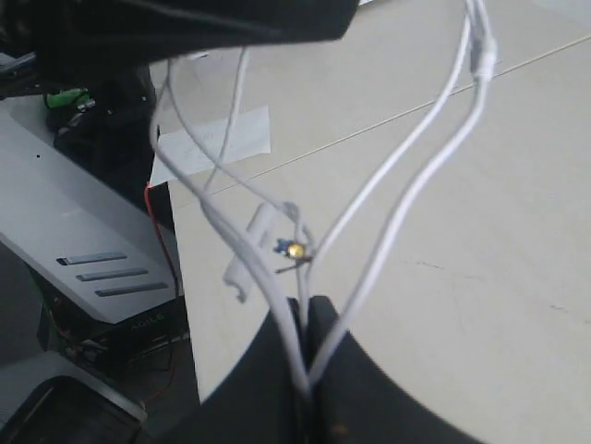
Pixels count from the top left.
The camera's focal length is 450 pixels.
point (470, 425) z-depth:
37.7 cm
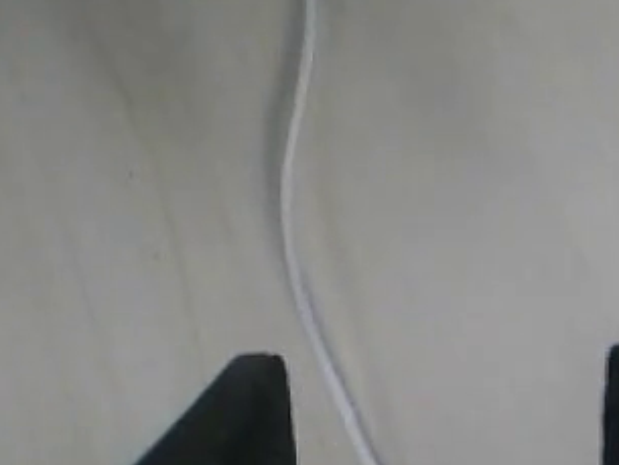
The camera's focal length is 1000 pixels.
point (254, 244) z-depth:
17.2 cm
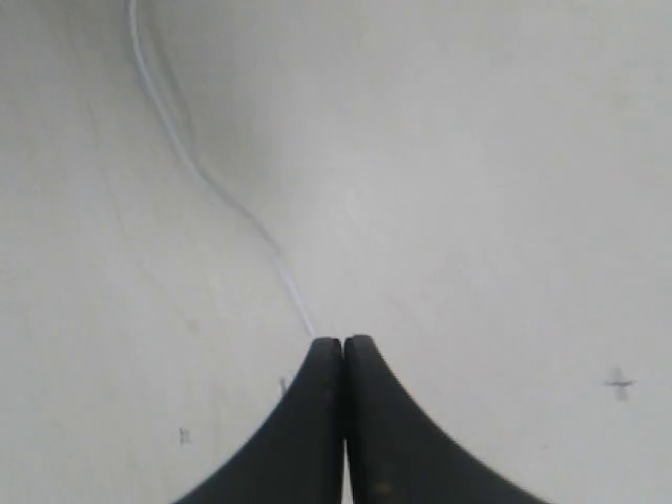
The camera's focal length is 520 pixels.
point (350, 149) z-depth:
17.3 cm
